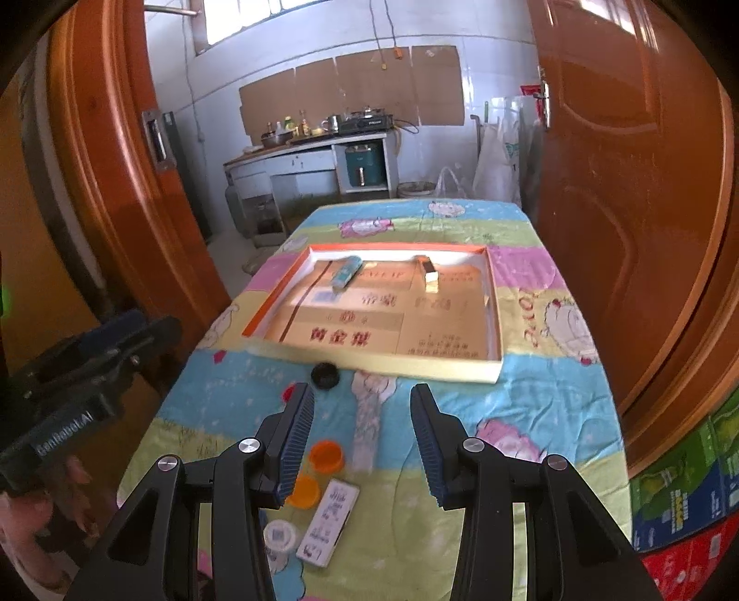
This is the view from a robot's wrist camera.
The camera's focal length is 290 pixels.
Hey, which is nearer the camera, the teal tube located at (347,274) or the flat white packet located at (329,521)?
flat white packet
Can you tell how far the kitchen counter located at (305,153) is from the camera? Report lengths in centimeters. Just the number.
156.9
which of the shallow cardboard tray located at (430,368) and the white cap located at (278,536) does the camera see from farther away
shallow cardboard tray
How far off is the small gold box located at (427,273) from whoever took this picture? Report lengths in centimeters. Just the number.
38.0
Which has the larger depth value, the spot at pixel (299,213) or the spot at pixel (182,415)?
spot at pixel (299,213)
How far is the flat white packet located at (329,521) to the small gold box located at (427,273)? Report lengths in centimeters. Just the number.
31.7
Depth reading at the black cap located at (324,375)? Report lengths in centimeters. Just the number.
29.6
